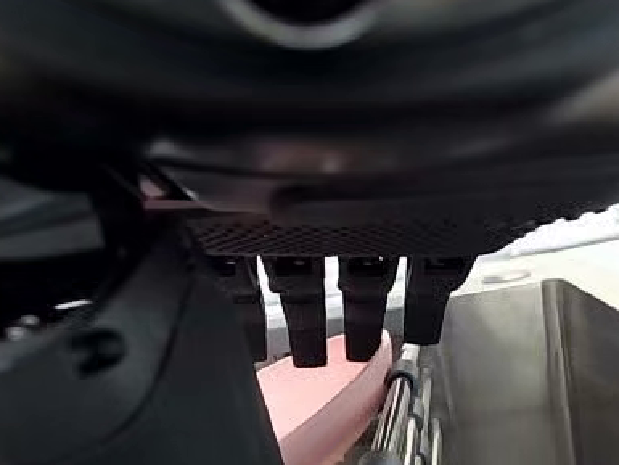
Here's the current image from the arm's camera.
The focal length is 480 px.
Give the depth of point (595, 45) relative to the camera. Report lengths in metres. approximately 0.05m
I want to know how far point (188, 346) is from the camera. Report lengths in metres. approximately 0.06m
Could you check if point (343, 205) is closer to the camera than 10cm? yes
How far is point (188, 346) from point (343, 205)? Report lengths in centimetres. approximately 3cm
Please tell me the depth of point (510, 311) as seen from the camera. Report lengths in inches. approximately 11in
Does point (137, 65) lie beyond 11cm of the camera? no
